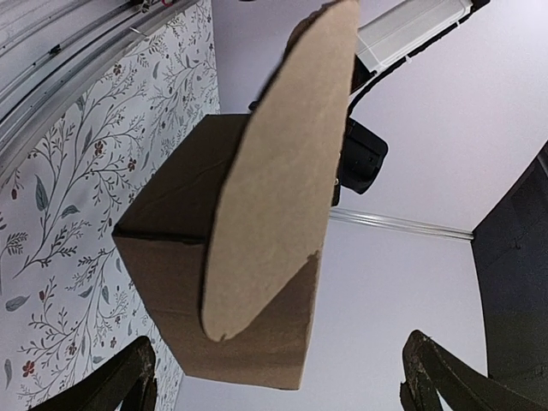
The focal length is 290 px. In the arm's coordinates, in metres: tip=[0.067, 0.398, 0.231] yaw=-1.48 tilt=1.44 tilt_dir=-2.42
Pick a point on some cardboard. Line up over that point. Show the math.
Cardboard: at (219, 239)
Where the gripper would land: (192, 334)
Offset right in the image ≈ 0.033 m
Offset up in the image ≈ 0.068 m
Image right, in the arm's axes = (cos(yaw), sin(yaw)) = (cos(-1.48), sin(-1.48)) = (0.091, -0.996)
Image up, in the arm's axes = (-sin(yaw), cos(yaw)) = (0.996, 0.091)
Move = offset right · image right + offset up · image up = 0.033 · (0.091, -0.996) + 0.068 · (0.996, 0.091) = (0.071, -0.027) m
Target = tip + move = (0.067, 0.398) + (0.071, -0.027) = (0.138, 0.371) m
Distance to move = √(0.071² + (-0.027)²) = 0.076 m
Lined up before the move (within 0.02 m)? 0.076 ≥ 0.02, so no
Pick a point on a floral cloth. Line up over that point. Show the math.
Floral cloth: at (71, 304)
Where the gripper would land: (192, 334)
Offset right in the image ≈ -0.067 m
Offset up in the image ≈ -0.169 m (as if seen from straight overhead; perspective puts the point's pixel above the landing spot)
Image right, in the arm's axes = (cos(yaw), sin(yaw)) = (cos(-1.48), sin(-1.48)) = (0.091, -0.996)
Image up, in the arm's axes = (-sin(yaw), cos(yaw)) = (0.996, 0.091)
Move = offset right · image right + offset up · image up = -0.067 · (0.091, -0.996) + (-0.169) · (0.996, 0.091) = (-0.174, 0.051) m
Target = tip + move = (0.067, 0.398) + (-0.174, 0.051) = (-0.107, 0.449) m
Distance to move = √((-0.174)² + 0.051²) = 0.181 m
Lined up before the move (within 0.02 m)? 0.181 ≥ 0.02, so no
